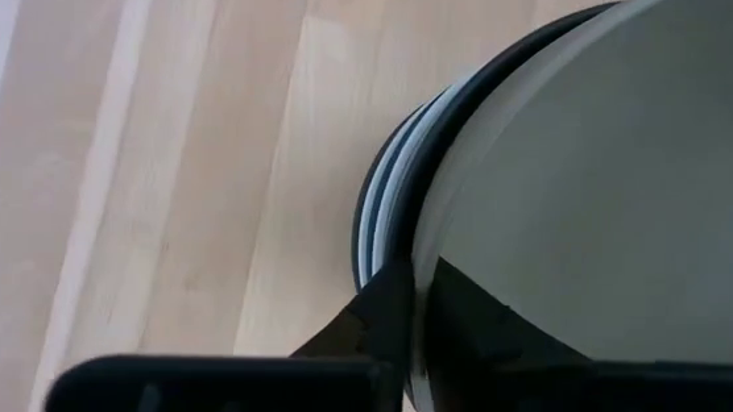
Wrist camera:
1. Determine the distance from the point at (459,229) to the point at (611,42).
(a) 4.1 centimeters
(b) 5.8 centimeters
(b) 5.8 centimeters
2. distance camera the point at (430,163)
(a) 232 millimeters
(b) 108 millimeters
(b) 108 millimeters
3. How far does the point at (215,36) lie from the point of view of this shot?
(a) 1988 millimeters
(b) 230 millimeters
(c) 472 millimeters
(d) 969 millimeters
(b) 230 millimeters
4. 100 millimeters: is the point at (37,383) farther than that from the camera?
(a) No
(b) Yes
(b) Yes
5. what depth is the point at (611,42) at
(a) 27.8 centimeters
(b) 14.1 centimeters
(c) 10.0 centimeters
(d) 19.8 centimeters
(c) 10.0 centimeters
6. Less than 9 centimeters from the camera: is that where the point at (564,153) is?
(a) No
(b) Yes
(a) No
